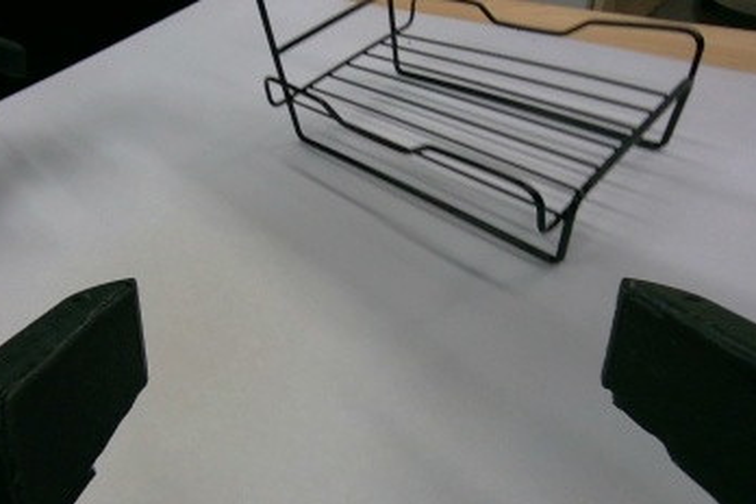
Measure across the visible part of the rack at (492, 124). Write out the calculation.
Physical size ≈ 27.3 cm
Opposite edges: (271, 100), (657, 149)
Apparent size = sqrt((657 - 271)^2 + (149 - 100)^2) = 389 px
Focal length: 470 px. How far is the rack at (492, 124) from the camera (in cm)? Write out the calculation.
Distance = focal length * physical size / apparent size = 470 * 27.3 / 389 = 33.0 cm
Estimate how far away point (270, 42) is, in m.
0.29
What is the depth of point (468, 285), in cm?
22.8
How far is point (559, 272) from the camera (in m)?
0.22
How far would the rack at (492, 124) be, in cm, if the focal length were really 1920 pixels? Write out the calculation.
Distance = focal length * physical size / apparent size = 1920 * 27.3 / 389 = 134.7 cm
